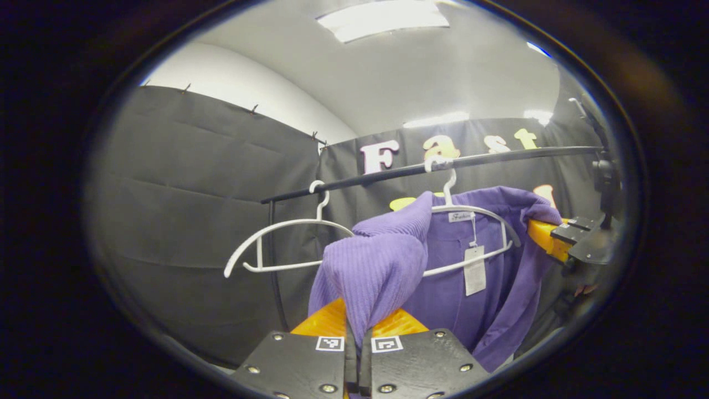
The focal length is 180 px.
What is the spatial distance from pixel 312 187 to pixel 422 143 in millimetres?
996

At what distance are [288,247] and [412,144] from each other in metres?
1.139

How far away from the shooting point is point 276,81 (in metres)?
1.568

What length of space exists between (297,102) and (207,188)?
1786mm

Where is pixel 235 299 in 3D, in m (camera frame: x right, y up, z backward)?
(-0.655, -0.615, -0.674)

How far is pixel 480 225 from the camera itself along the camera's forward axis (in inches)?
9.43

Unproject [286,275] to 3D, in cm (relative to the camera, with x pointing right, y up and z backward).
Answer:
(-42.8, -53.6, -98.6)

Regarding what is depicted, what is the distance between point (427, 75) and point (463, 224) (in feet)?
8.432

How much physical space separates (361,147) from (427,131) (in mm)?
523

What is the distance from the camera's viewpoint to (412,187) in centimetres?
101.3

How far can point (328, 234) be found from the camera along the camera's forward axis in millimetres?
1134

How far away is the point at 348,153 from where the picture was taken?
1.326 metres

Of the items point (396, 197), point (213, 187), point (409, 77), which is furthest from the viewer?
point (409, 77)

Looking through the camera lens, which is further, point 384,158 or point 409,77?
point 409,77

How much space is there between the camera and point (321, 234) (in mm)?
1159

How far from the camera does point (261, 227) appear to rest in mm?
936

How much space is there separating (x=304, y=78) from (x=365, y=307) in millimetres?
2797

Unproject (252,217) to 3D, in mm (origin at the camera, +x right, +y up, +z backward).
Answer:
(-587, -103, -904)

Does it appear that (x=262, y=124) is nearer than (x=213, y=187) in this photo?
No

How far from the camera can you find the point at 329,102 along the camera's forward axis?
2.446 meters

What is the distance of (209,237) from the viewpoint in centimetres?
66.5

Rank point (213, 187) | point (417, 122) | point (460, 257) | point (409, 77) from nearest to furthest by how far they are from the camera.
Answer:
point (460, 257) < point (213, 187) < point (409, 77) < point (417, 122)
